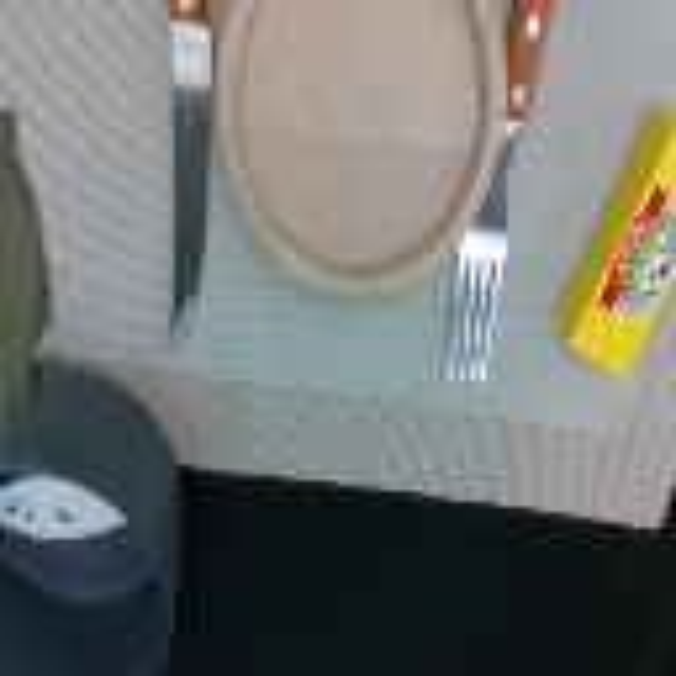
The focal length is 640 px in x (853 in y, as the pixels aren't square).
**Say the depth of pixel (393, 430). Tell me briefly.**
35.7 centimetres or so.

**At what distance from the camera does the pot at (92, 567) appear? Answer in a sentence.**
It's about 38.8 centimetres away.

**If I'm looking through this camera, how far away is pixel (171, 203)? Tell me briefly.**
Approximately 31.7 centimetres.

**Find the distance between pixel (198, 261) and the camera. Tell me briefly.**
32.0 centimetres from the camera.

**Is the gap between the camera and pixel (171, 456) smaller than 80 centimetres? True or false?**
True.

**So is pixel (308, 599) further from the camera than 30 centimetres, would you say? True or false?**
True.

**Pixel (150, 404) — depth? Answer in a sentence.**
It's 35.8 centimetres away.

